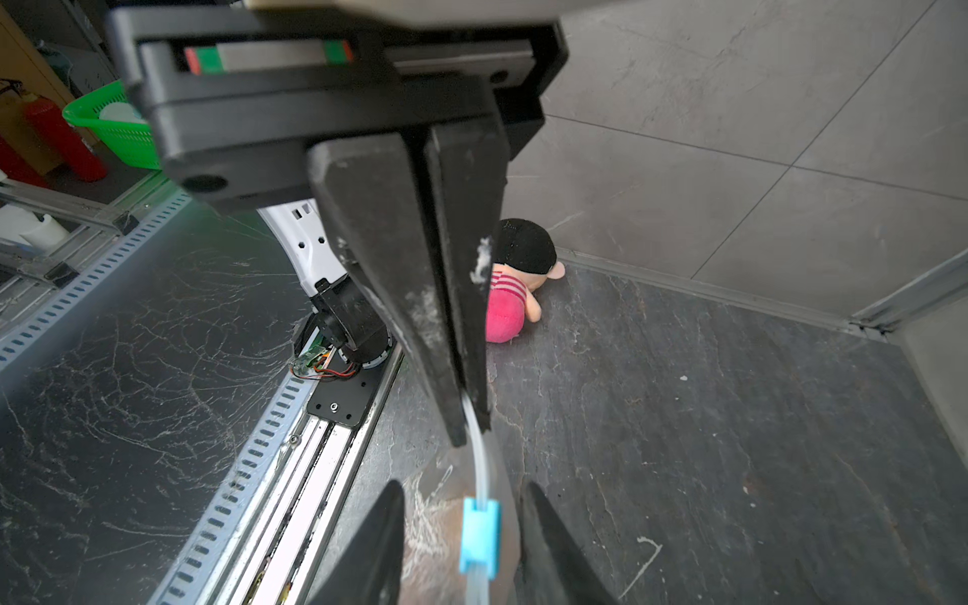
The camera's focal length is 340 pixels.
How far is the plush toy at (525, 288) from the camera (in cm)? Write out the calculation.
Actual span ~ 14.2 cm
Edge pixels: (521, 329), (533, 222)
Apparent span = sqrt((533 - 521)**2 + (329 - 222)**2) = 108 px
Depth = focal length * actual span / apparent span = 340 * 14.2 / 108 = 44.7 cm
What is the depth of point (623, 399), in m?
0.439
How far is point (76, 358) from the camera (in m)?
0.436
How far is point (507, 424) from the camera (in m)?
0.413
